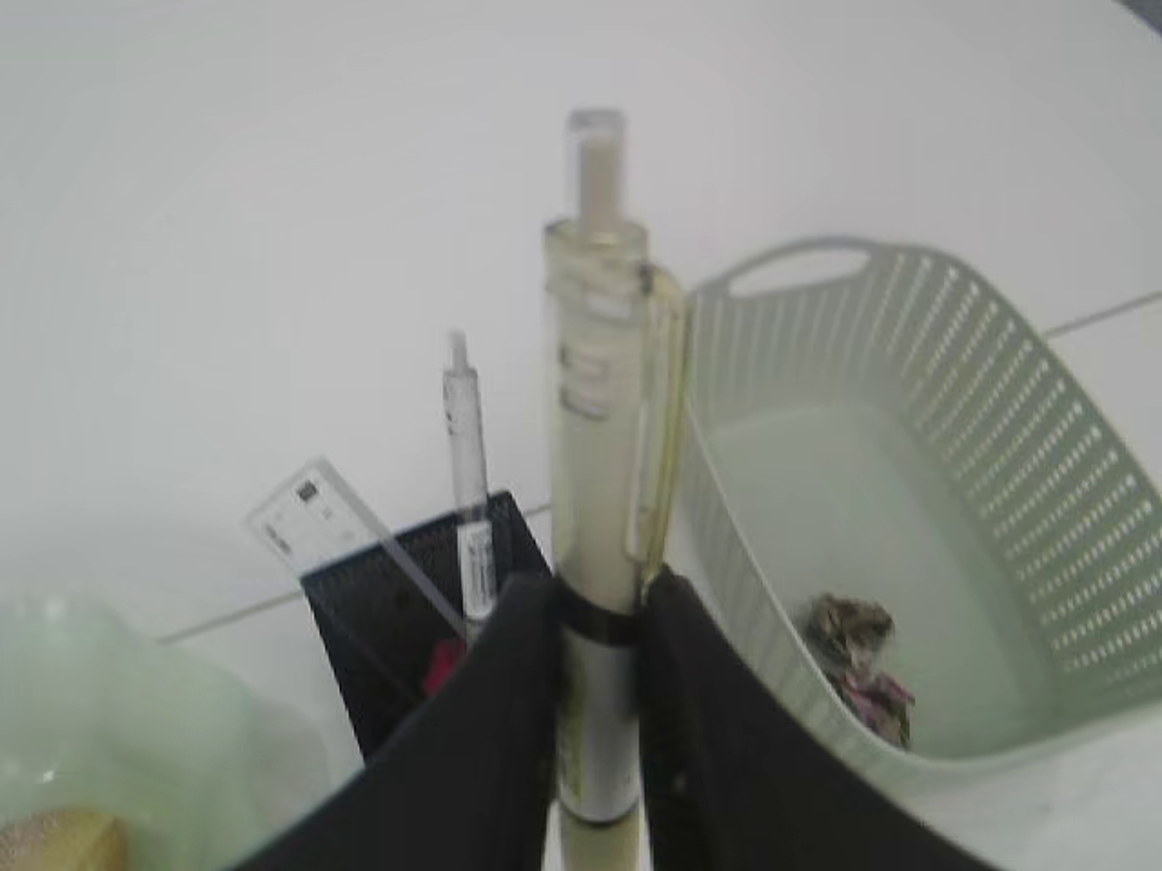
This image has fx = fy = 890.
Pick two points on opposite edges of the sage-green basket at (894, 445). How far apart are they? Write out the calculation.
True span ≈ 17.1 cm
Edge pixels: (705, 573), (1107, 425)
Apparent span = sqrt((1107 - 705)^2 + (573 - 425)^2) = 428 px
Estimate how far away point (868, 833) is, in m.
0.07
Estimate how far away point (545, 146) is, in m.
0.57
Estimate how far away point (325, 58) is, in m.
0.62
